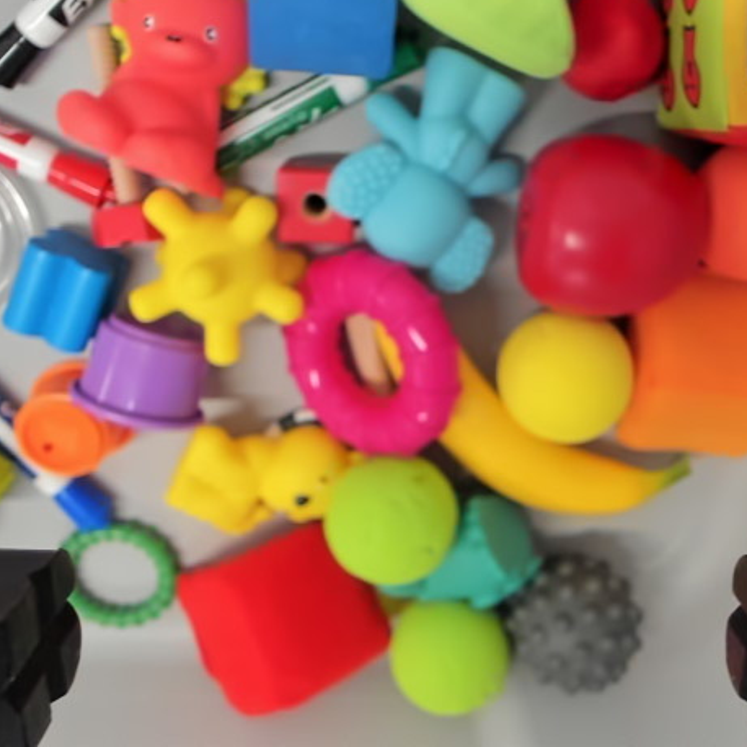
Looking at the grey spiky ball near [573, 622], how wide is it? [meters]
roughly 0.063 meters

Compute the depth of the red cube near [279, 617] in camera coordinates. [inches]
Roughly 15.6 inches.

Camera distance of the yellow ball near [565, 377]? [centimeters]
About 35.5 centimeters.

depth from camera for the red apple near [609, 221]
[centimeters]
32.0 centimeters or so.

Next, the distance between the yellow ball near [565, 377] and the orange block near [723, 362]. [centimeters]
It's about 7.1 centimeters.

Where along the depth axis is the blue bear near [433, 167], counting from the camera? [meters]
0.340 meters from the camera.

